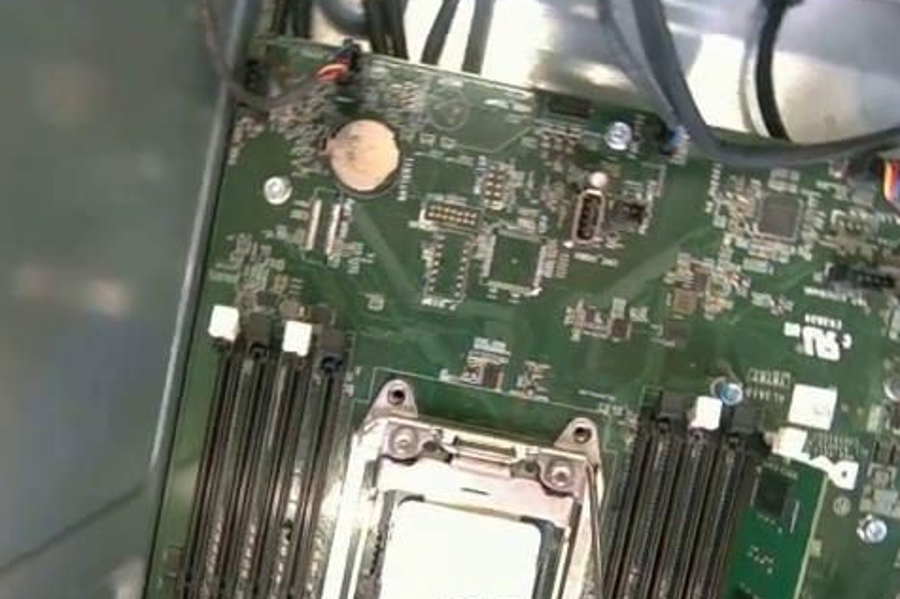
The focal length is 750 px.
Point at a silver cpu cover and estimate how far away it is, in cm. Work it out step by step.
Pixel: (454, 514)
Opposite edges: (334, 528), (587, 577)
Apparent size = sqrt((587 - 334)^2 + (577 - 528)^2) = 258 px
Real size: about 7.7 cm
Depth = focal length * real size / apparent size = 750 * 7.7 / 258 = 22.4 cm
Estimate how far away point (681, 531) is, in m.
0.223
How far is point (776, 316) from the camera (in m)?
0.222
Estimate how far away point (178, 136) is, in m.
0.189
